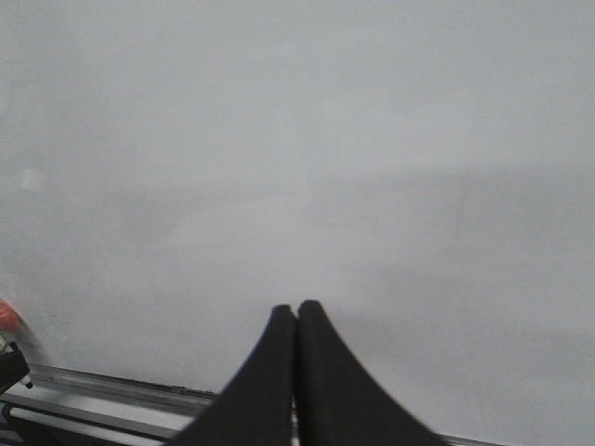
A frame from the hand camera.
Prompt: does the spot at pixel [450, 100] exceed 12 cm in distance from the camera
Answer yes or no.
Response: yes

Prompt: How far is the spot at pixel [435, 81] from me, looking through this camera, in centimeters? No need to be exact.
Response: 15 cm

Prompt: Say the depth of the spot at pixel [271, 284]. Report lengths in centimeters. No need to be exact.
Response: 24 cm

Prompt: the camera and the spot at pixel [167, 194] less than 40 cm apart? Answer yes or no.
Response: yes

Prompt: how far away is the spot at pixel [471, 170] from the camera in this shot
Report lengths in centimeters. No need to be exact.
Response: 17 cm

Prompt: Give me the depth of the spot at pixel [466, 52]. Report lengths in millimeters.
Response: 147 mm

